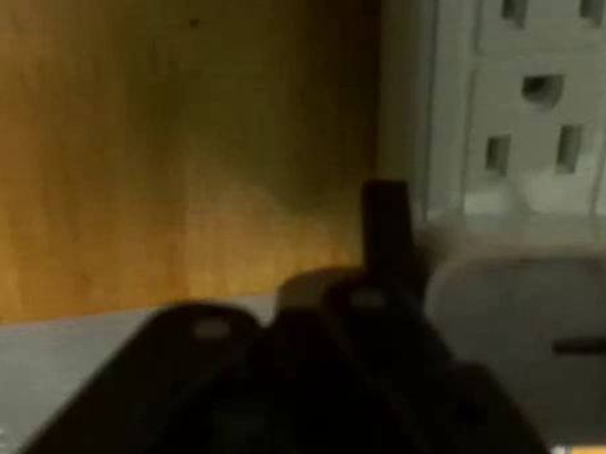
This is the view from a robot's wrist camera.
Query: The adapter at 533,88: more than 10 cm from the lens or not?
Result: Yes
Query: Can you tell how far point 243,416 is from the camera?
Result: Somewhere near 11.5 cm.
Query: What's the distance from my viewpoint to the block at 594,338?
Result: About 14.4 cm from the camera.
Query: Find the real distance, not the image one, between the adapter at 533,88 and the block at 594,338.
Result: It's about 4.5 cm.
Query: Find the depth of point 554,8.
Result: It's 14.8 cm away.
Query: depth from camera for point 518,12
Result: It's roughly 15.0 cm from the lens.
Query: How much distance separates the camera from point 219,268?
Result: I'd say 20.9 cm.
